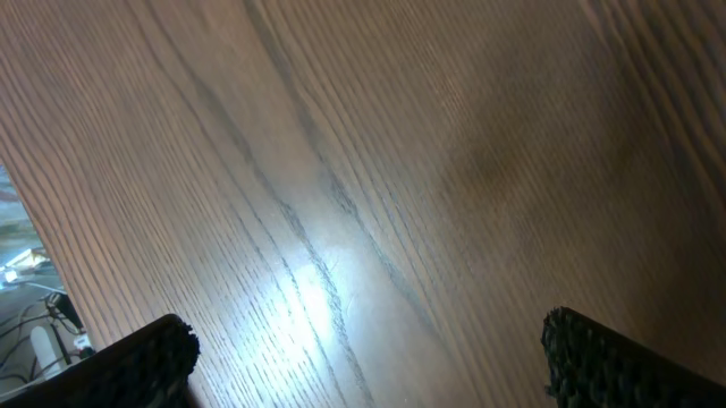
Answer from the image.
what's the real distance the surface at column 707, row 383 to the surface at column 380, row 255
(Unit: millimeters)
206 millimeters
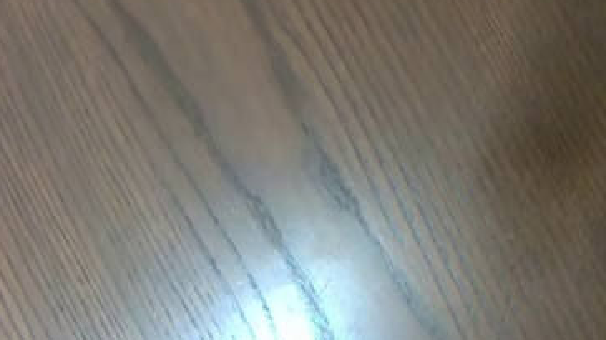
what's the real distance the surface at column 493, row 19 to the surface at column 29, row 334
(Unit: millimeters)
298 millimeters
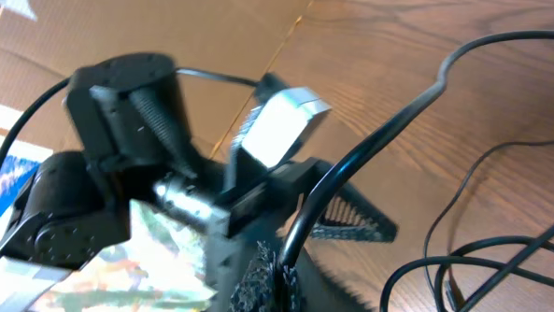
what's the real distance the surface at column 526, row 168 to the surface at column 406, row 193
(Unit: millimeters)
151 millimeters
